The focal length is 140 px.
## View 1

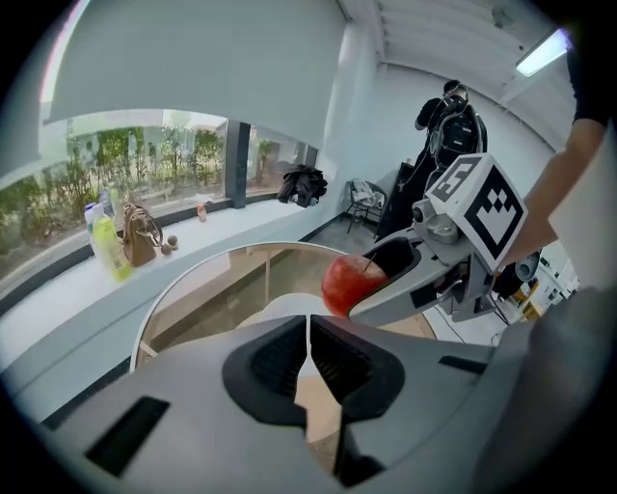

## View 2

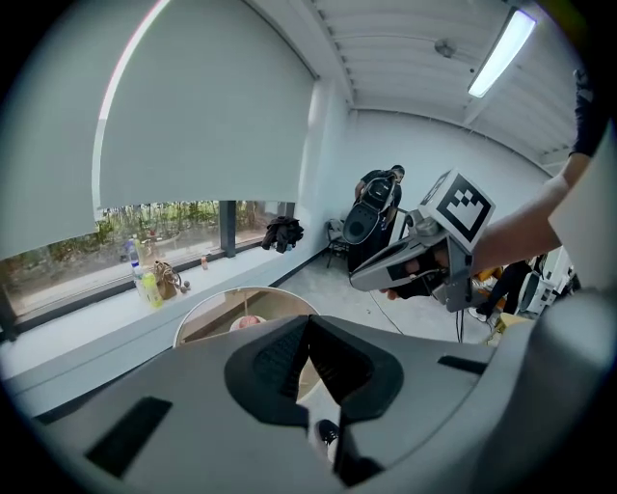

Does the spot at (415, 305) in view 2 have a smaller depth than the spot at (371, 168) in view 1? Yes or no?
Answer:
Yes.
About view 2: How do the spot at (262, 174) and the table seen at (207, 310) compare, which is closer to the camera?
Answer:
table seen at (207, 310)
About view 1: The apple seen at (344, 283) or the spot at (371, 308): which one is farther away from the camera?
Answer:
apple seen at (344, 283)
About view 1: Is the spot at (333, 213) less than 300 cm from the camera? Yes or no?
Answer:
Yes.
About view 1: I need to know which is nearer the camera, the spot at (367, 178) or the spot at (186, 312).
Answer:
spot at (186, 312)
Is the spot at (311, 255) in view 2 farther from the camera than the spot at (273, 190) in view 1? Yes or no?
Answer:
Yes.
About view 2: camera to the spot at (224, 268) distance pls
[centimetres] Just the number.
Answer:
108
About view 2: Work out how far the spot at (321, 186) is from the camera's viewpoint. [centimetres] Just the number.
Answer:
197
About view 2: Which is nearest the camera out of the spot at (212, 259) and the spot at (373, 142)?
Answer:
spot at (212, 259)
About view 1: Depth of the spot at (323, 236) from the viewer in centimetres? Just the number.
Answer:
179
